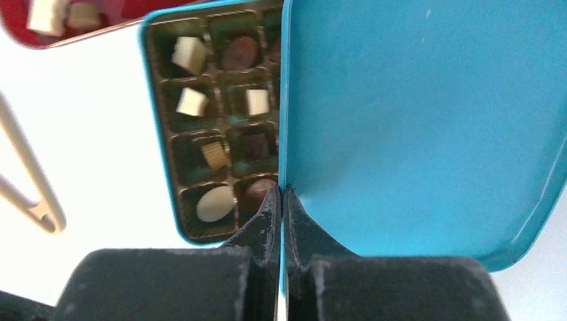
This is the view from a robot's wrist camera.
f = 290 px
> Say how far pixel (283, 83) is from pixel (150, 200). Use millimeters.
Looks like 214 millimeters.
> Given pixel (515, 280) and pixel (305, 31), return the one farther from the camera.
The farther one is pixel (515, 280).
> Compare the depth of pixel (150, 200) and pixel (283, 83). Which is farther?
Farther: pixel (150, 200)
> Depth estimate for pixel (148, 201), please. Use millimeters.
Roughly 279 millimeters from the viewpoint.
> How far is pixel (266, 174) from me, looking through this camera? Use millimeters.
The camera is 245 millimeters from pixel (266, 174).
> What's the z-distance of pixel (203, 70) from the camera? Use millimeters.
Close to 242 millimeters.
